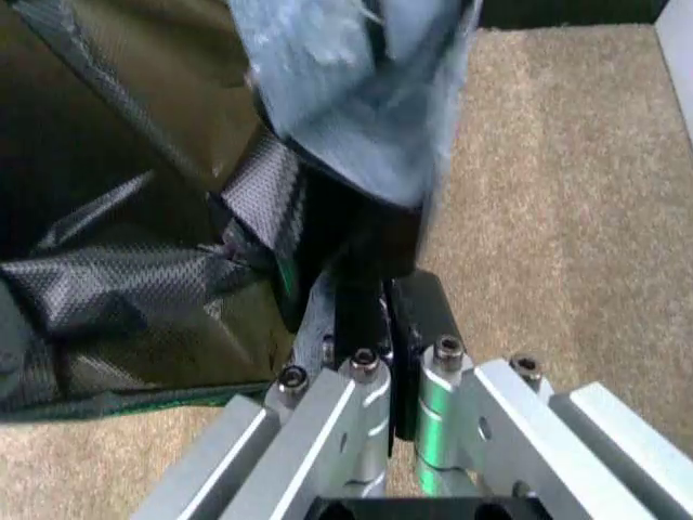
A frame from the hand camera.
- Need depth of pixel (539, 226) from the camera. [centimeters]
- 38.3 cm.
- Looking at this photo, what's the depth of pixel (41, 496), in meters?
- 0.338 m.
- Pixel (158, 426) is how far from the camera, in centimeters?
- 34.8 cm.
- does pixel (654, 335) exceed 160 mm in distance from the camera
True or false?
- True.
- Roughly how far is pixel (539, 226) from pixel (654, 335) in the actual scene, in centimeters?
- 12.9 cm.
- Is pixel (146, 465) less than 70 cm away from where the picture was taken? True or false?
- True.
